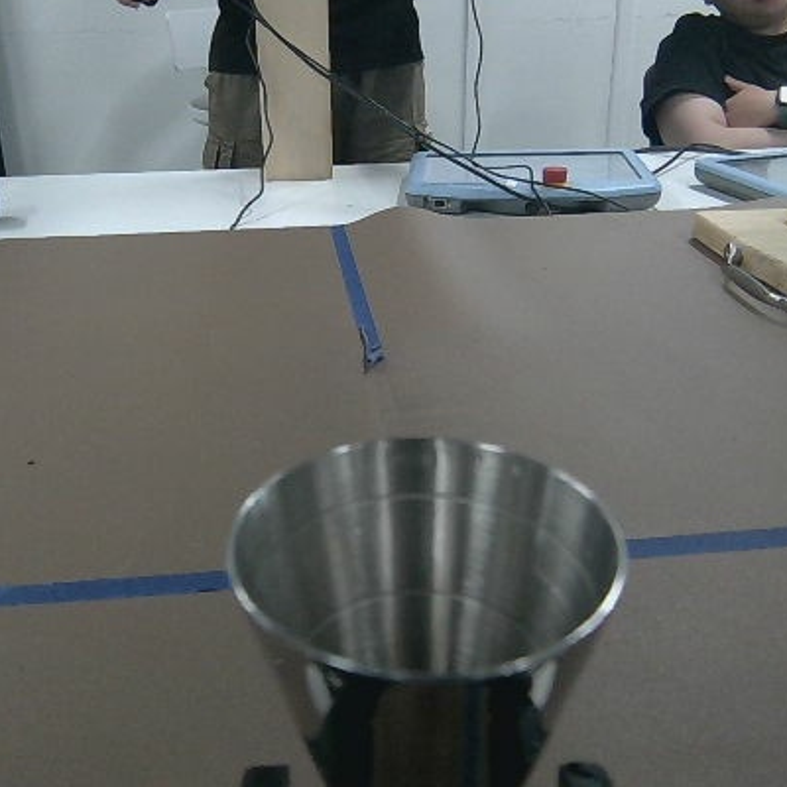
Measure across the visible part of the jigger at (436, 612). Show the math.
Real size ~ 4.7 cm
Edge pixels: (246, 612), (608, 612)
Size in pixels = 608 - 246 = 362 px
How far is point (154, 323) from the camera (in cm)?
49.7
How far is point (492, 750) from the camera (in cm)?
12.5
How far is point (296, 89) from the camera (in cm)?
120.3
